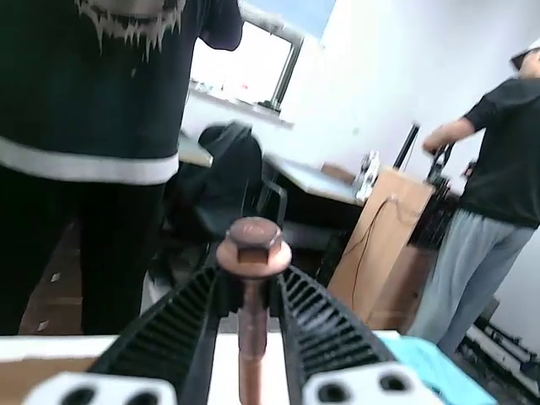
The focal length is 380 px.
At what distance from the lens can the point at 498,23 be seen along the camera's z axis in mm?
2609

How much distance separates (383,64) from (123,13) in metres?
2.063

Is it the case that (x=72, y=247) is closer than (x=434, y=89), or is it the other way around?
(x=72, y=247)

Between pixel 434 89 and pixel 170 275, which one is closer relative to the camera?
pixel 170 275

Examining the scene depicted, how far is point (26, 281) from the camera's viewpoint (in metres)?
0.870

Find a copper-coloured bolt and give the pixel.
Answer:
(253, 248)

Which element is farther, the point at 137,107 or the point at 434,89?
the point at 434,89

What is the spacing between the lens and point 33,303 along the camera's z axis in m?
1.143

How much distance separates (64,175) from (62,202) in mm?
94

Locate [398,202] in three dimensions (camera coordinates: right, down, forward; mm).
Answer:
(589, 6, 1750)

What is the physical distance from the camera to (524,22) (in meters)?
2.685

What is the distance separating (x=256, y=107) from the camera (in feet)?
7.196

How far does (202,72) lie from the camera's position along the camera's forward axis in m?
2.028

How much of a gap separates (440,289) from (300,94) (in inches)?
51.90

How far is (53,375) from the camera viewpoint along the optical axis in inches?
15.24

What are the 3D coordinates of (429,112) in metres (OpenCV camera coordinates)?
(1.113, -0.624, 2.681)

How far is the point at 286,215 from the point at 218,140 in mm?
756

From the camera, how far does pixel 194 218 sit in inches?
69.52
